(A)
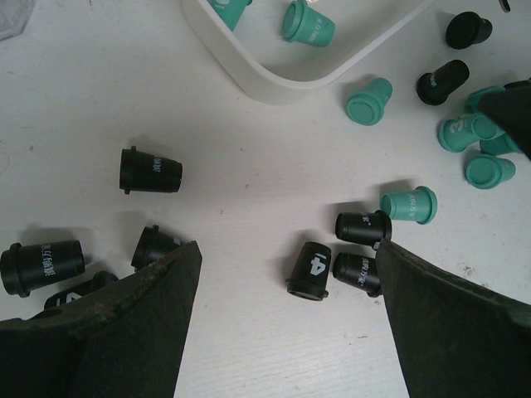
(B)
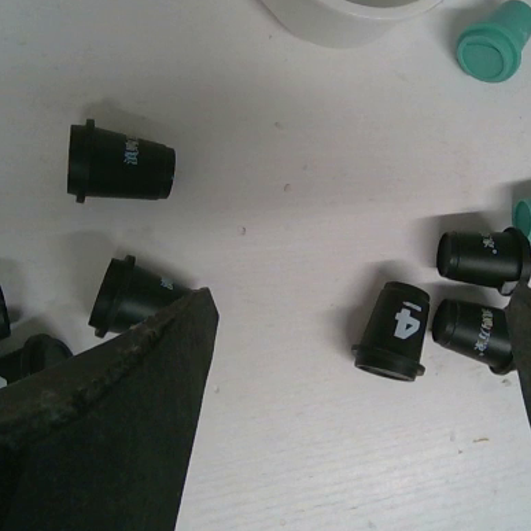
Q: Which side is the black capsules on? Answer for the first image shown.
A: Left.
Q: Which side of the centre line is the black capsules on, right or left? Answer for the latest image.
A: Right.
